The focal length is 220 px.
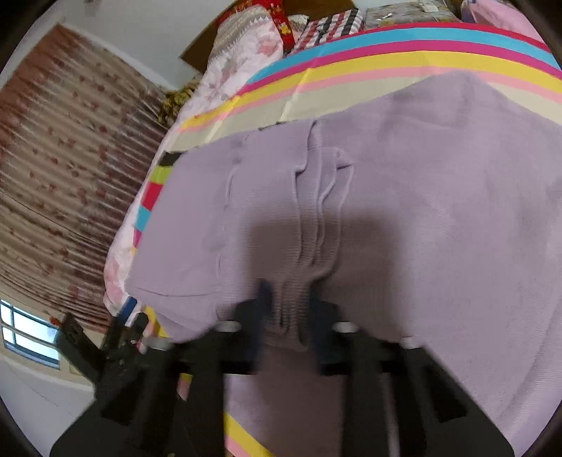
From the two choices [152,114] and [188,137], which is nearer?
[188,137]

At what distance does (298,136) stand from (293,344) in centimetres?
13.7

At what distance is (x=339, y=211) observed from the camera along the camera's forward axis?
0.122 meters

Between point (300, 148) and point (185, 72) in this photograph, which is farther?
point (185, 72)

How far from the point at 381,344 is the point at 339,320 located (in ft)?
0.072

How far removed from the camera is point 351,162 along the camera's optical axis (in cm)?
12.7

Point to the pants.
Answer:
(404, 183)

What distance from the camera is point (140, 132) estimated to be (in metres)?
1.581

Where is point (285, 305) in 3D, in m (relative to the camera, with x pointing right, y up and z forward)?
(0.002, -0.038, 0.112)

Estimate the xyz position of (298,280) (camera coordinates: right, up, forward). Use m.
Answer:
(0.009, -0.025, 0.117)

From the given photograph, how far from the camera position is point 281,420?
0.081 m

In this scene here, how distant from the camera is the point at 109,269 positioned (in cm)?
67.6

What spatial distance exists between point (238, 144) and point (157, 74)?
2516 millimetres

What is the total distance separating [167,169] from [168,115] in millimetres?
1841

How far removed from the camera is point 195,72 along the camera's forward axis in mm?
1554

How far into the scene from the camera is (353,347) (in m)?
0.065

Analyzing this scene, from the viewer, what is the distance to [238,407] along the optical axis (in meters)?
0.098
